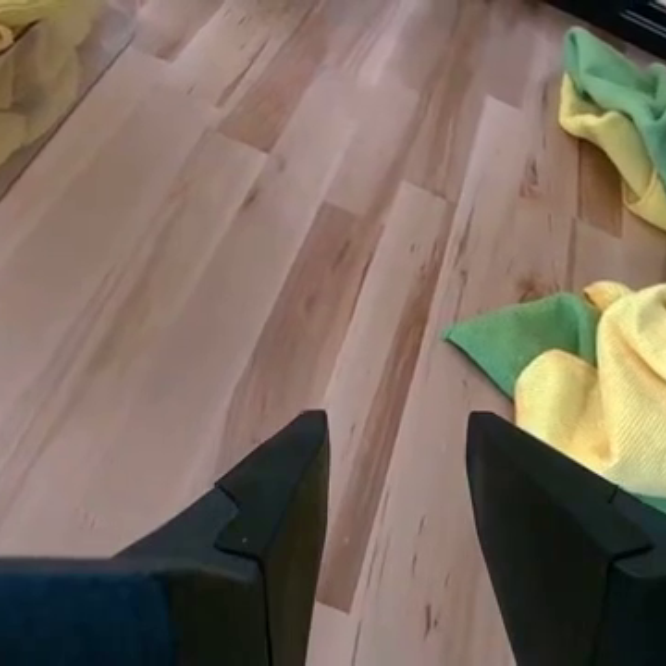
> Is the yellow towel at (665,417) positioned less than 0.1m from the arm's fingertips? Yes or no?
No.
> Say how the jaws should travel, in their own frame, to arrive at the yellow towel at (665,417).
Right by 0.151m; down by 0.087m; forward by 0.177m.
